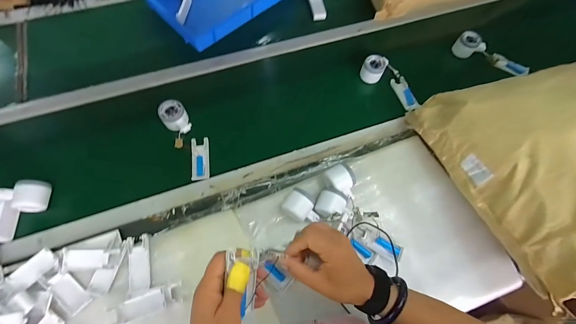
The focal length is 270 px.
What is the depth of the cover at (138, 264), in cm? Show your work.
Edges: (140, 236), (140, 291)
Actual span ~ 11.2 cm
Span in pixels = 291 - 236 = 55 px
Depth = focal length * actual span / span in pixels = 270 * 11.2 / 55 = 55.0 cm
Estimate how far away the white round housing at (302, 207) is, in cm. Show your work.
Edges: (280, 205), (314, 205)
Actual span ~ 7.3 cm
Span in pixels = 314 - 280 = 34 px
Depth = focal length * actual span / span in pixels = 270 * 7.3 / 34 = 58.0 cm
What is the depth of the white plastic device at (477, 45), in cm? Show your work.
Edges: (453, 43), (529, 68)
Actual span ~ 23.5 cm
Span in pixels = sqrt((529 - 453)**2 + (68 - 43)**2) = 80 px
Depth = focal length * actual span / span in pixels = 270 * 23.5 / 80 = 79.3 cm
